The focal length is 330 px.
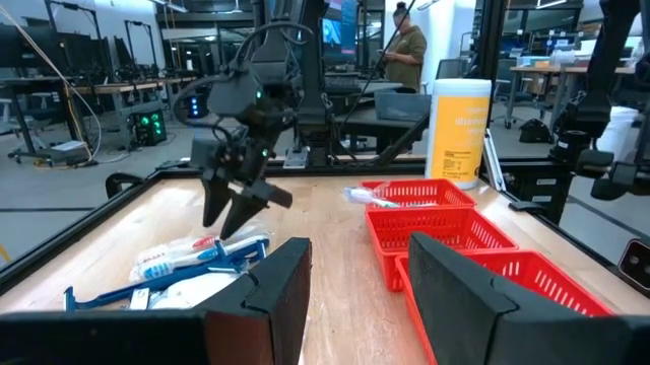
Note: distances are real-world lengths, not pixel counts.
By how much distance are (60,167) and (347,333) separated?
13.790 ft

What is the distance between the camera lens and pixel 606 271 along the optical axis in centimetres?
39.4

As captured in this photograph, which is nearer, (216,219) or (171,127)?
(216,219)

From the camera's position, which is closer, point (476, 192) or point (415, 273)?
point (415, 273)

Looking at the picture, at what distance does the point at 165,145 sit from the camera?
398.8 cm

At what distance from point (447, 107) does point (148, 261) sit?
54.2 centimetres

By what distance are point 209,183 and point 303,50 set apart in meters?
0.350

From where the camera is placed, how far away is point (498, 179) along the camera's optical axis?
635 millimetres

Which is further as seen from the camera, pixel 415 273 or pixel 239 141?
pixel 239 141

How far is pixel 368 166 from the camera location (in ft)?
2.442

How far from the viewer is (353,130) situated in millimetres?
1060

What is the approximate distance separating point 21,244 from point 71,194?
31.86 inches

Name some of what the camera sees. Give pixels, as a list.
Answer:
- person (406,46)

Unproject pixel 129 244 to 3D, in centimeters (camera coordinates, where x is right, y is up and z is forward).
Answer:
(-28.6, -8.5, 47.0)

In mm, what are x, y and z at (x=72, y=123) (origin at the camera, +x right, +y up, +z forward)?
(-2808, 690, 3581)

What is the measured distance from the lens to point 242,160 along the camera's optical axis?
0.451 meters

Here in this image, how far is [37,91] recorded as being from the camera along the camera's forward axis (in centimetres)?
341.9

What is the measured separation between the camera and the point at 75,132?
3620mm
